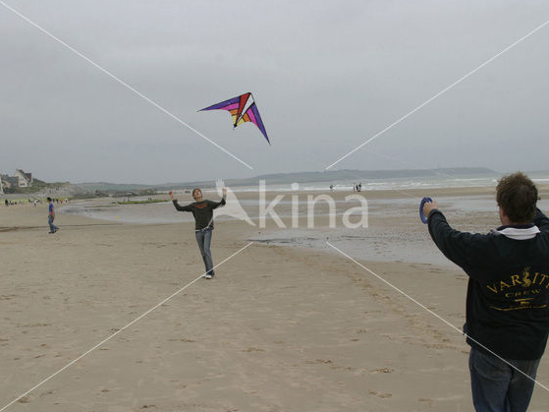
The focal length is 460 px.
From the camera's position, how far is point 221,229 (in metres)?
17.9

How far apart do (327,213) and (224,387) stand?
20.0m

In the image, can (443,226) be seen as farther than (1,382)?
No

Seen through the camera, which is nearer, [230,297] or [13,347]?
[13,347]

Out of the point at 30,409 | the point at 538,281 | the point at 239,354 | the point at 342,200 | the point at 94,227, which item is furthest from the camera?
the point at 342,200

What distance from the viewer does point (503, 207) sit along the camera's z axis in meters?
2.08

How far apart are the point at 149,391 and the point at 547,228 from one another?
3.05m

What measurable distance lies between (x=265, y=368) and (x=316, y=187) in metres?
64.4

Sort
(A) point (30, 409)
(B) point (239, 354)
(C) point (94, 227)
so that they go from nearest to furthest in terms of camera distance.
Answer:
1. (A) point (30, 409)
2. (B) point (239, 354)
3. (C) point (94, 227)

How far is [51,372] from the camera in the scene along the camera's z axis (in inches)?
159

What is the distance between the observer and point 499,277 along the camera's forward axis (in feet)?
6.64

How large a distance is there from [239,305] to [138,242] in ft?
28.1

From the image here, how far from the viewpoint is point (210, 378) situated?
3.87 meters

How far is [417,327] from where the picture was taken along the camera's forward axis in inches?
200

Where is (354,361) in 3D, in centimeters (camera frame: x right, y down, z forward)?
(73, 142, 417)

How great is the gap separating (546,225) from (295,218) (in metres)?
19.3

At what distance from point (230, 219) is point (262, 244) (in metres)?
9.20

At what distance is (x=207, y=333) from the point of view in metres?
5.08

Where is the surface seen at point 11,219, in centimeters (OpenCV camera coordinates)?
(-1498, 79, 2663)

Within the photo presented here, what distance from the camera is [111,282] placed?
26.2 ft

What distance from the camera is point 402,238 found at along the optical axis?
13499 millimetres

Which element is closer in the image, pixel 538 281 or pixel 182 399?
pixel 538 281

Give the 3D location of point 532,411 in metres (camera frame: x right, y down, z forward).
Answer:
(1.82, 1.45, 3.17)
